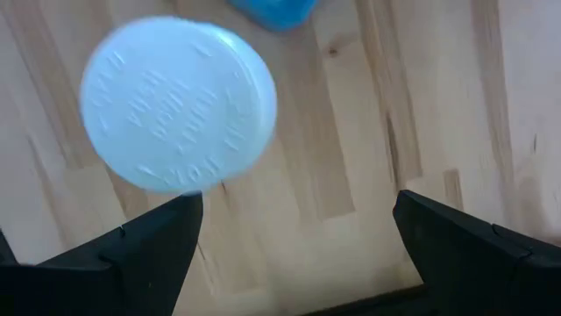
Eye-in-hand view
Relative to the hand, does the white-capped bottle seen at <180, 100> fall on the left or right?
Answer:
left
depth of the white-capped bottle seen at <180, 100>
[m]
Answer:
roughly 0.076 meters
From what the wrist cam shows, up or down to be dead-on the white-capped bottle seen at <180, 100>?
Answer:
up
